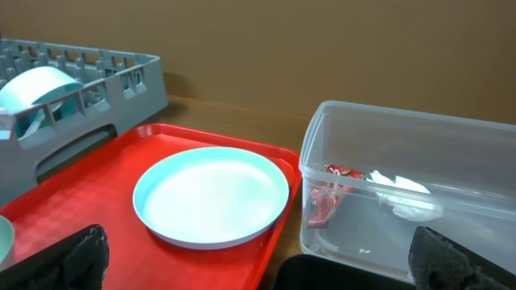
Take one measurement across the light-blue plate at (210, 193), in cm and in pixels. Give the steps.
Physical span ≈ 18.2 cm
Edge pixels: (132, 197), (287, 197)
Span in pixels = 287 − 132 = 155 px
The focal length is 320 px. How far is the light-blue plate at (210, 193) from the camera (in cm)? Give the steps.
Distance from the camera = focal length × physical span / span in pixels = 320 × 18.2 / 155 = 37.6 cm
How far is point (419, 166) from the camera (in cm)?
41.7
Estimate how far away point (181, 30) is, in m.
0.647
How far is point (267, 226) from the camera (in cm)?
33.3
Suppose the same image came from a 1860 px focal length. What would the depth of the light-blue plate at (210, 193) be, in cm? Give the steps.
Distance from the camera = focal length × physical span / span in pixels = 1860 × 18.2 / 155 = 218.4 cm
